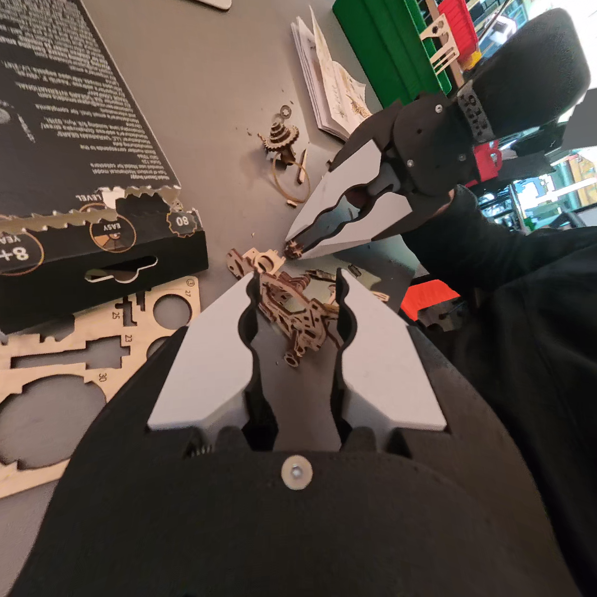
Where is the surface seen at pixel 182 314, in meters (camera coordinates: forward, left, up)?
(0.152, 0.071, -0.010)

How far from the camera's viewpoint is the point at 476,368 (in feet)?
0.81

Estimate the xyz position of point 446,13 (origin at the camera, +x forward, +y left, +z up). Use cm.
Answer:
(128.3, -75.9, 146.0)

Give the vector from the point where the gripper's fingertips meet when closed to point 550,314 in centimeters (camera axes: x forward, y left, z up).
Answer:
(9.8, -25.1, -3.2)

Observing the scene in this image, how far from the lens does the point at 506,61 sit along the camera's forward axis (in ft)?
0.40

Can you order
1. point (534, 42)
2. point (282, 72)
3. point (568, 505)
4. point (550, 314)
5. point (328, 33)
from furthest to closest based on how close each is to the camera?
point (328, 33)
point (282, 72)
point (550, 314)
point (568, 505)
point (534, 42)

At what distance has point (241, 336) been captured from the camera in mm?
87

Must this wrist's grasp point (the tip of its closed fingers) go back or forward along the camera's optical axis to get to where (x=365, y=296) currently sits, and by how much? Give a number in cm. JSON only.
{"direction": "back", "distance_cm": 4.3}

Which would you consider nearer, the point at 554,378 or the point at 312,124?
the point at 554,378

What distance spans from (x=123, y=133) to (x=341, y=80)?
40.7 cm

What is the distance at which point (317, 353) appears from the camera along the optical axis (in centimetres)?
22.3

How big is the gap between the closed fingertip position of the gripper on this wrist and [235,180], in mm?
113

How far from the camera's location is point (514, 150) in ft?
7.28

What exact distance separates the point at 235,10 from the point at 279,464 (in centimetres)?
40.7

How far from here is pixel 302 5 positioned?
1.262ft

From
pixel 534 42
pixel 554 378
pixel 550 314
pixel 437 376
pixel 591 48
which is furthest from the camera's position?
pixel 591 48

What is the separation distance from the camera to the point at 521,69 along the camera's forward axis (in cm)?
11.9

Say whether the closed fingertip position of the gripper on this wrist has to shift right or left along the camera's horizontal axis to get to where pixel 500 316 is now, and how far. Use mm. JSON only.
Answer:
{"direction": "right", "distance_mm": 220}

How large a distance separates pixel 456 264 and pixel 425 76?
38.7cm

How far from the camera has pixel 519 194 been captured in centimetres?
459.5

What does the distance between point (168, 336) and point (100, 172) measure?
0.282 feet

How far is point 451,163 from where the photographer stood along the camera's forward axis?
0.645 feet

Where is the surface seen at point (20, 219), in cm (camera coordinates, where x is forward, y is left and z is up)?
(9.3, 10.3, 2.9)

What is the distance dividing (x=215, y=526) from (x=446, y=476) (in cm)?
4.6

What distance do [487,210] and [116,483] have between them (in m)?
6.12

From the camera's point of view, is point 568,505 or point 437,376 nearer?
point 437,376

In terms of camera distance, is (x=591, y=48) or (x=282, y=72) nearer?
(x=282, y=72)
